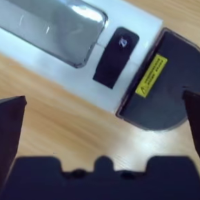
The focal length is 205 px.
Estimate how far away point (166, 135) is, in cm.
38.5
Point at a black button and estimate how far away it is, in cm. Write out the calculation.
Location: (114, 60)
Opposite edges: (102, 83), (128, 30)
Span in the image = √((128 - 102)² + (83 - 30)²) = 59 px
Real span ≈ 4.7 cm
Depth = focal length · real span / span in the image = 205 · 4.7 / 59 = 16.3 cm
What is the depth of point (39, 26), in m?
0.169
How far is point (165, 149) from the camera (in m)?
0.388
